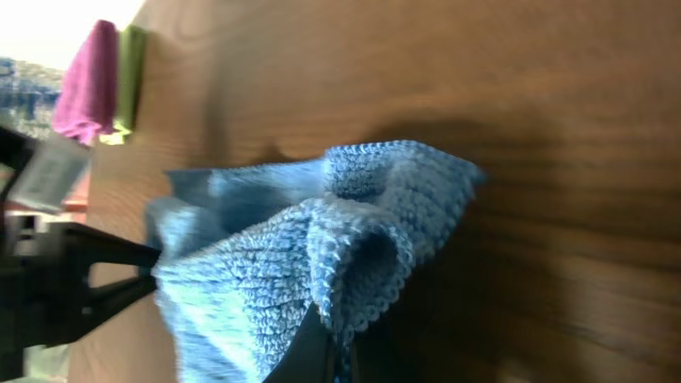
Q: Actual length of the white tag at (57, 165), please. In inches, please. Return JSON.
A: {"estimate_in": 1.7}
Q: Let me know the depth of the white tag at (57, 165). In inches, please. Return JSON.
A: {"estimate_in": 7.7}
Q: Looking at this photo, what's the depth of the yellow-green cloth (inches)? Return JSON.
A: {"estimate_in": 17.8}
